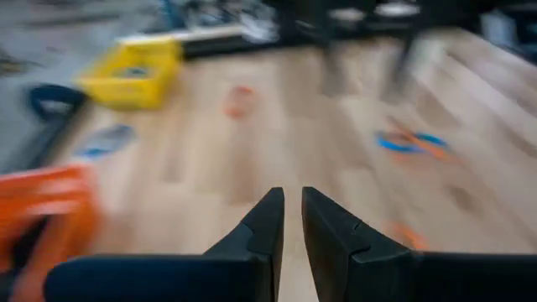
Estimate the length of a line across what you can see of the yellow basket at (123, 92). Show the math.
Actual span ≈ 15.5 cm
Edge pixels: (77, 82), (176, 71)
Span in pixels = sqrt((176 - 77)^2 + (82 - 71)^2) = 100 px
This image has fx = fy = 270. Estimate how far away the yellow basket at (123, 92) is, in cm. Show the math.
Depth = focal length * actual span / span in pixels = 270 * 15.5 / 100 = 41.9 cm
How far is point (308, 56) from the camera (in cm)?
51.9
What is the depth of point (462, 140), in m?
0.319
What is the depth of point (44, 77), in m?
2.662
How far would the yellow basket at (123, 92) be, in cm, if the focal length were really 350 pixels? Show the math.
Depth = focal length * actual span / span in pixels = 350 * 15.5 / 100 = 54.2 cm
